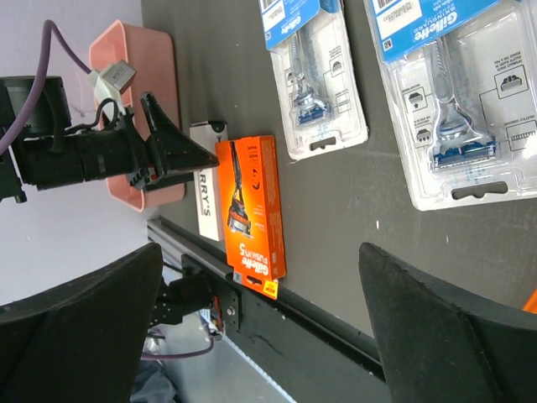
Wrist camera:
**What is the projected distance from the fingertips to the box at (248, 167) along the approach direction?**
0.214 m.

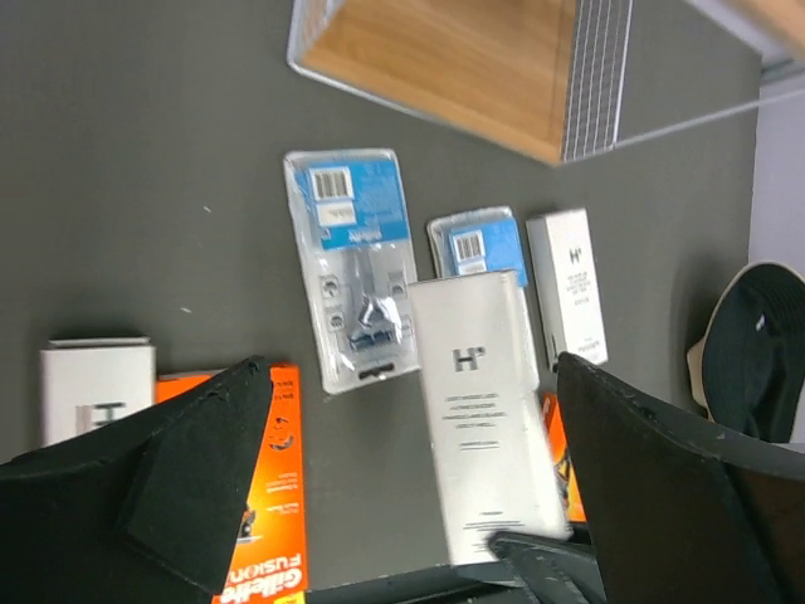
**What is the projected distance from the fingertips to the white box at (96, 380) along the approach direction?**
0.074 m.

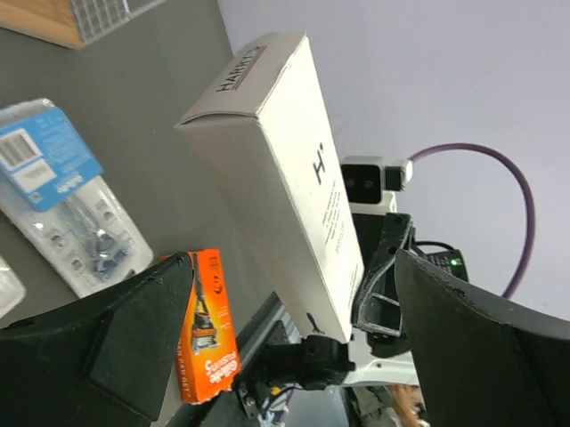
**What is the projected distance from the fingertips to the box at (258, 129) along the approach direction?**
0.006 m.

